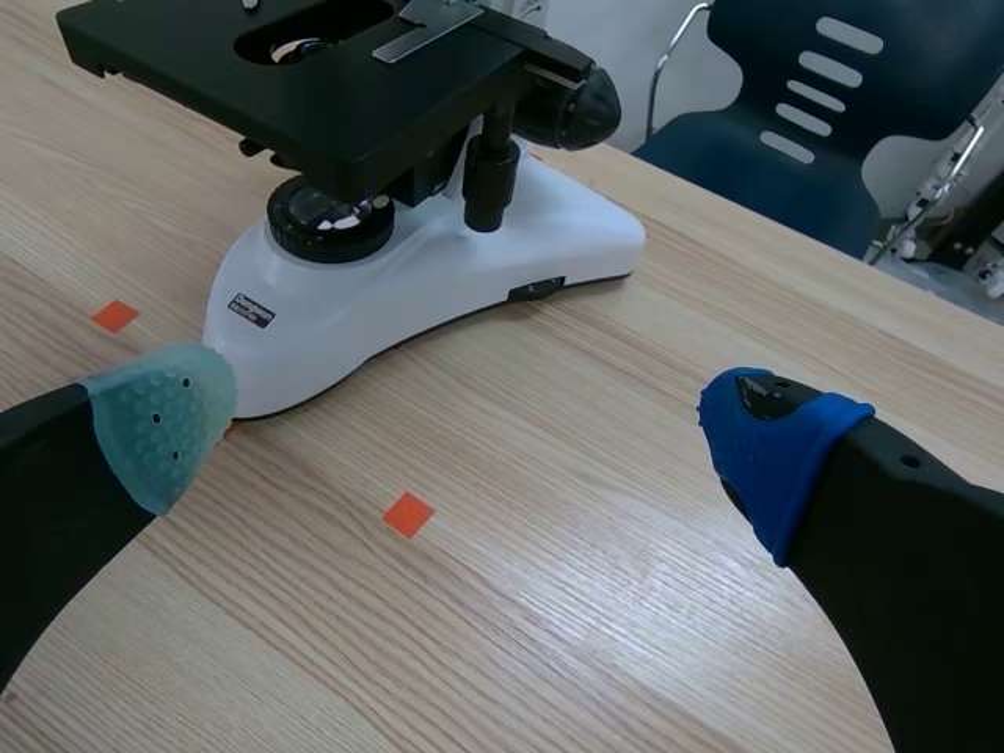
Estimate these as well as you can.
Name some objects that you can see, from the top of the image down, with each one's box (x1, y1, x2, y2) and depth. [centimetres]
1. dark blue plastic chair: [635, 0, 1004, 257], 103.4 cm
2. black and white microscope: [58, 0, 645, 419], 32.4 cm
3. orange square sticker: [91, 301, 140, 333], 35.6 cm
4. orange square sticker: [383, 493, 433, 538], 31.0 cm

